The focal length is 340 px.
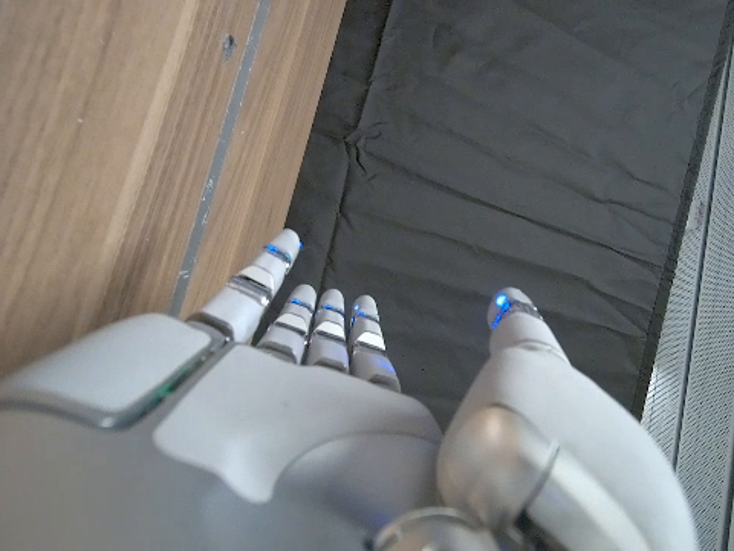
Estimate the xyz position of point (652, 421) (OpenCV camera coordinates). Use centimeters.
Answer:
(122.3, 57.9, 133.9)

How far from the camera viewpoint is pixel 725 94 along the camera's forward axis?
1.417 meters

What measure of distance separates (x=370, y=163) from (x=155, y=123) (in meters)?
0.482

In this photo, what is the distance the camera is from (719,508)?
1048 mm

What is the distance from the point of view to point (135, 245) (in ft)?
0.628

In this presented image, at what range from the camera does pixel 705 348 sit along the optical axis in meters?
1.216

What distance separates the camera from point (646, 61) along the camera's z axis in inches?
28.90

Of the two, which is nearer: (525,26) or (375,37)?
(375,37)

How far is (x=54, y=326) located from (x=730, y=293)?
6.049ft

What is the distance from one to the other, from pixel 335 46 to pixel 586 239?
624 mm

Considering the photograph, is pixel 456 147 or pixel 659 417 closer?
pixel 456 147

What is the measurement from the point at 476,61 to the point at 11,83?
2.473ft

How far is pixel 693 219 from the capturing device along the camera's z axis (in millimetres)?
1398

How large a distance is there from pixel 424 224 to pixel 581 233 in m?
0.362

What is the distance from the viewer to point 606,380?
2.316 feet

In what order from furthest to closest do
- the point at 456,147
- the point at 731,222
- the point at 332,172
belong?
the point at 731,222 → the point at 456,147 → the point at 332,172

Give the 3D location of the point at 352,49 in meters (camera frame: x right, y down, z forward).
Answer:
(-0.024, -0.383, 0.637)

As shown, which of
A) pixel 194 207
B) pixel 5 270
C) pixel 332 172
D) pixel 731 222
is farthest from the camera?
pixel 731 222

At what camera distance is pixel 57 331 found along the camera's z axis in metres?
0.155

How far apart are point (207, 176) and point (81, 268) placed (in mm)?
110

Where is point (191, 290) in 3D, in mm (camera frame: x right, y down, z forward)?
(-131, 11, 269)

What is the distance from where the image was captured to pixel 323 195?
24.05 inches

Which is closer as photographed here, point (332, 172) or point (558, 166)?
point (332, 172)
